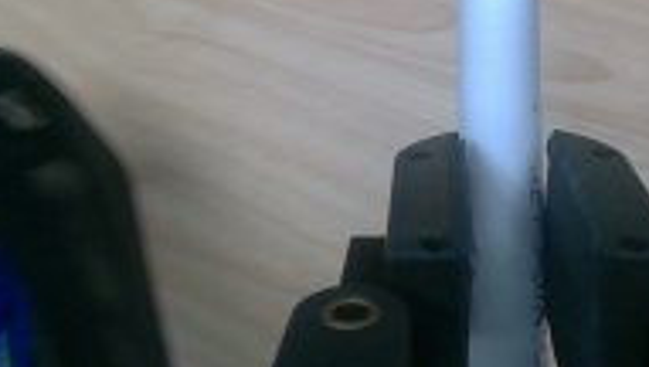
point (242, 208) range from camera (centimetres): 22.0
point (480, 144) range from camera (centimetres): 10.2
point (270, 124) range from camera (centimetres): 23.0
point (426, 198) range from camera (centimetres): 8.6
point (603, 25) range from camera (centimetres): 21.5
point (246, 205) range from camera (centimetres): 22.0
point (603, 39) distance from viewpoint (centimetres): 21.3
